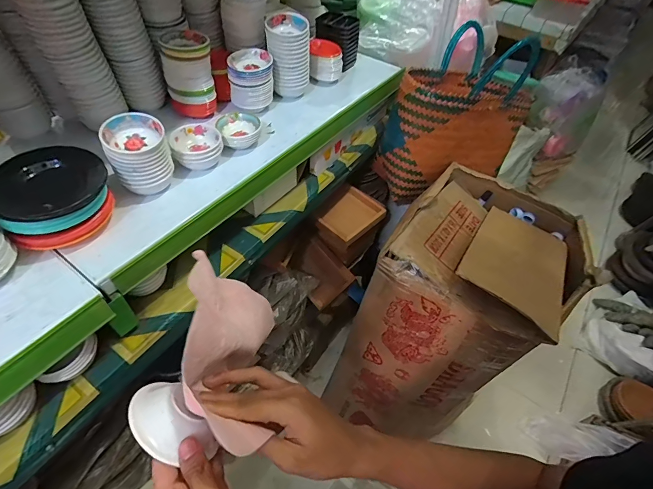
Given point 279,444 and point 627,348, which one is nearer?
point 279,444

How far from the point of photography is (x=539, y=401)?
1.410 metres

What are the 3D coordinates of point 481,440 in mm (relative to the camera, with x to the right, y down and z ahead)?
(578, 736, 1345)

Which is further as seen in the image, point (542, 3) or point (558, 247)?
point (542, 3)

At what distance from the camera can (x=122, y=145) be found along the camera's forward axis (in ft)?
1.851

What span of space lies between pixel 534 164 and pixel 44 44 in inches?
81.51

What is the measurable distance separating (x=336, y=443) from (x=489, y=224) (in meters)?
0.649

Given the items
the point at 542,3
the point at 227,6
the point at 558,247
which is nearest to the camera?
the point at 227,6

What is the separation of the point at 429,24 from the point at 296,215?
713mm

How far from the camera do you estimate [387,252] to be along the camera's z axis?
2.356 feet

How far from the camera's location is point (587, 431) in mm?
1153

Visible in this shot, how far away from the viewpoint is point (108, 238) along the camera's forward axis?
55.0cm

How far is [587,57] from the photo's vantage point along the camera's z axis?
1742 mm

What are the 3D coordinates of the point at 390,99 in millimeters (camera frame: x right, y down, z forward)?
(177, -404, 1003)

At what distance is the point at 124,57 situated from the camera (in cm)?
66.8

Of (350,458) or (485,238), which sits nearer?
(350,458)

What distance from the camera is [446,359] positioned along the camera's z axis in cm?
78.8

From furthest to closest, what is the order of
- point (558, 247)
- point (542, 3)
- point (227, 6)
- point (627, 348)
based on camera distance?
point (542, 3) > point (627, 348) > point (558, 247) > point (227, 6)

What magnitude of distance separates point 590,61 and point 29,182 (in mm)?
2249

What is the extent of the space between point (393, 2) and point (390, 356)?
3.315ft

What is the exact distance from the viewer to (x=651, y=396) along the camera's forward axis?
131.3cm

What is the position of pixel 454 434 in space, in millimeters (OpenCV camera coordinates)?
(488, 726, 1375)

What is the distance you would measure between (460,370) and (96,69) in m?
0.931
